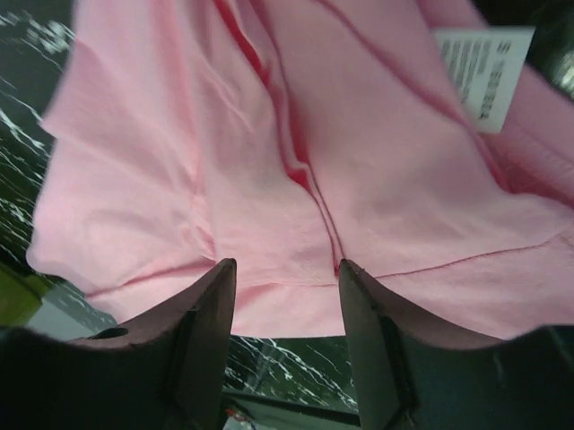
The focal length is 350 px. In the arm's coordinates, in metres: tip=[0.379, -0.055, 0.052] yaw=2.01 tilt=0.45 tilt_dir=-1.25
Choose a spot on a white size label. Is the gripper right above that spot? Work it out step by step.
White size label: pixel (482, 58)
Where the gripper would land: (317, 211)
Gap right in the picture ≈ 0.046 m
Gap up in the picture ≈ 0.080 m
Picture right, in the arm's axes = (cos(yaw), sin(yaw)) = (cos(2.01), sin(2.01)) = (-0.425, 0.905)
Picture up, in the arm's axes = (-sin(yaw), cos(yaw)) = (-0.905, -0.425)
Move = gap right · picture right + gap up · picture up = 0.046 · (-0.425, 0.905) + 0.080 · (-0.905, -0.425) = (-0.092, 0.008) m
New position = tip + move = (0.379, -0.055) + (-0.092, 0.008) = (0.287, -0.047) m
Distance to move = √((-0.092)² + 0.008²) = 0.092 m
Lined up (within 0.02 m)? 0.092 ≥ 0.02, so no
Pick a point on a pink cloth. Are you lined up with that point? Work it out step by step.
Pink cloth: pixel (288, 138)
Where the gripper would land: (317, 211)
Gap right in the picture ≈ -0.013 m
Gap up in the picture ≈ 0.039 m
Picture right, in the arm's axes = (cos(yaw), sin(yaw)) = (cos(2.01), sin(2.01)) = (-0.425, 0.905)
Picture up, in the arm's axes = (-sin(yaw), cos(yaw)) = (-0.905, -0.425)
Move = gap right · picture right + gap up · picture up = -0.013 · (-0.425, 0.905) + 0.039 · (-0.905, -0.425) = (-0.030, -0.028) m
New position = tip + move = (0.379, -0.055) + (-0.030, -0.028) = (0.349, -0.083) m
Distance to move = √((-0.030)² + (-0.028)²) = 0.041 m
Lined up (within 0.02 m)? 0.041 ≥ 0.02, so no
